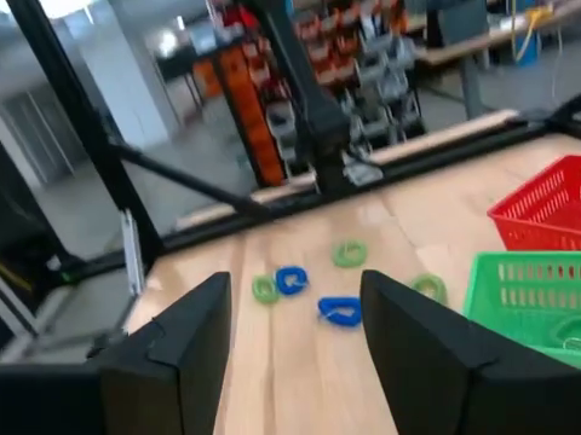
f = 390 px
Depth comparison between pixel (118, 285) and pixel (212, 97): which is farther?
pixel (212, 97)
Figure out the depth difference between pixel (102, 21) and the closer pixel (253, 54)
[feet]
7
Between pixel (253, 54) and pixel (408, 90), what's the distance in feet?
3
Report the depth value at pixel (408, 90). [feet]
7
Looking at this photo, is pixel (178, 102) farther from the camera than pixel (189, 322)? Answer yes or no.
yes
